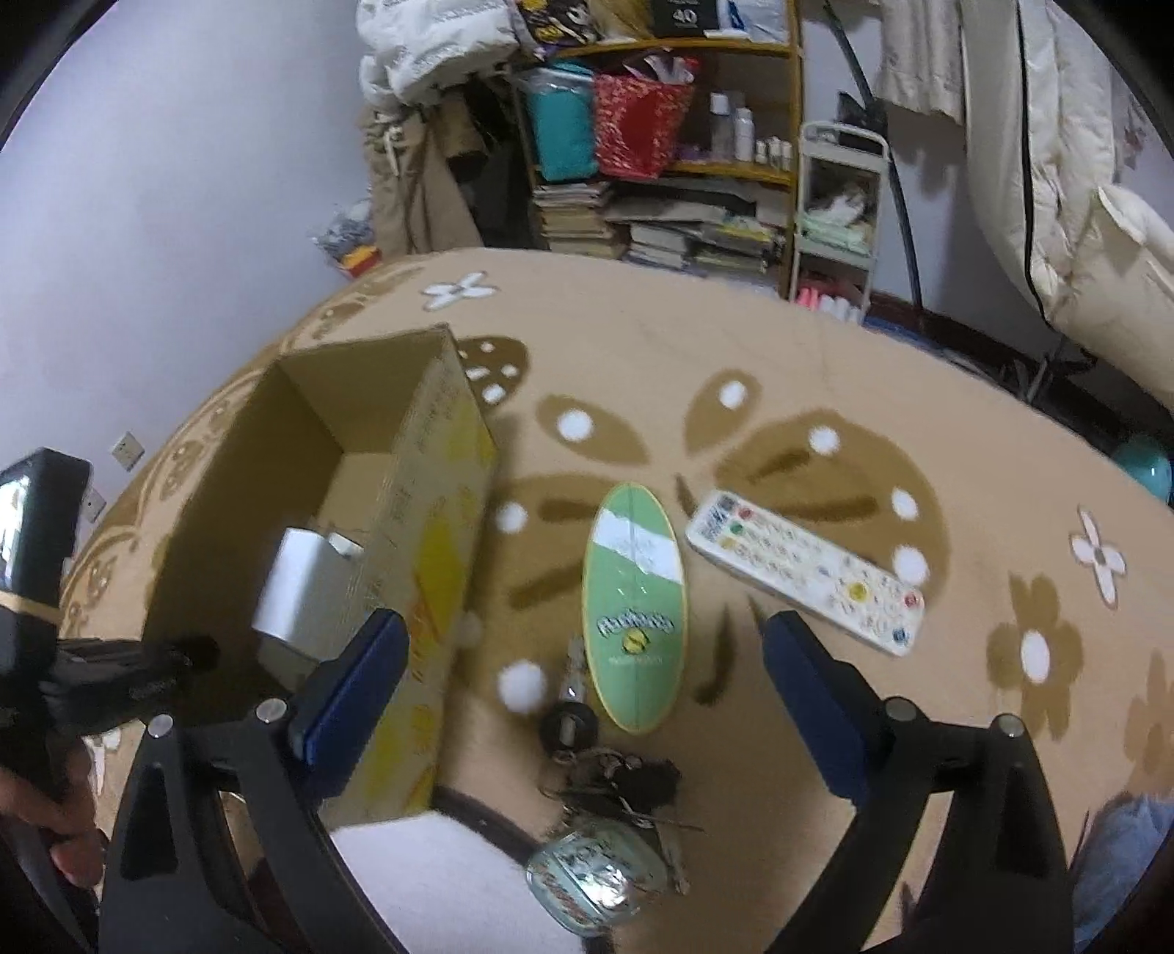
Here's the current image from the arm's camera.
To place the round patterned tin near (595, 878) at the white remote near (804, 569), the robot would have to move it horizontally to the right in the image.
The green oval board near (635, 610) is the target; the vertical direction the round patterned tin near (595, 878) needs to travel in the image is up.
the white remote near (804, 569) is the destination; in depth from the camera, the round patterned tin near (595, 878) goes farther
versus the green oval board near (635, 610), the round patterned tin near (595, 878) in camera depth: closer
